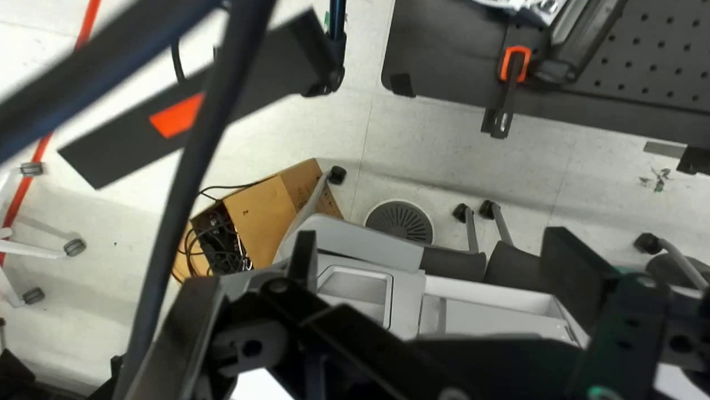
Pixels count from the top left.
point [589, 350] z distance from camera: 8.0cm
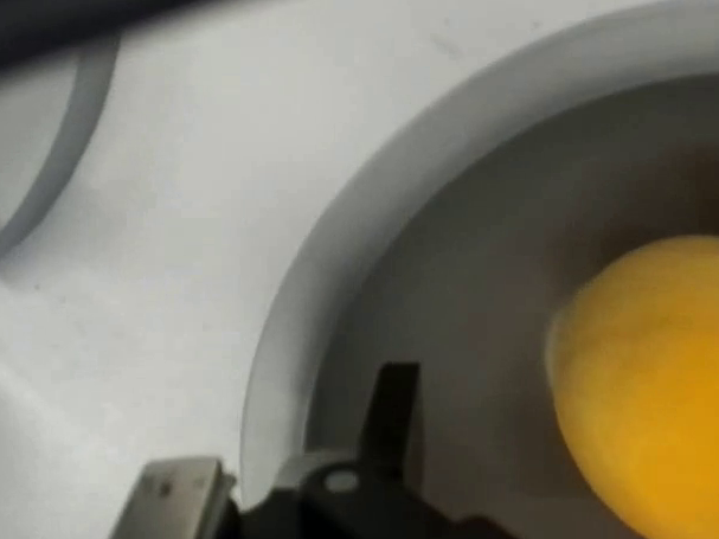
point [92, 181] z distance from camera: 14.7cm
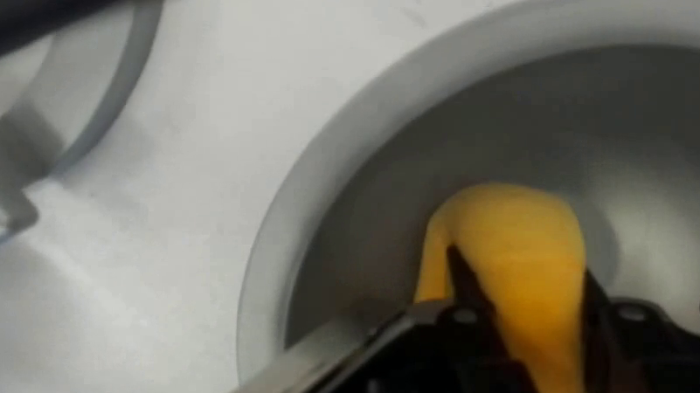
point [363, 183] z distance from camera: 14.2cm
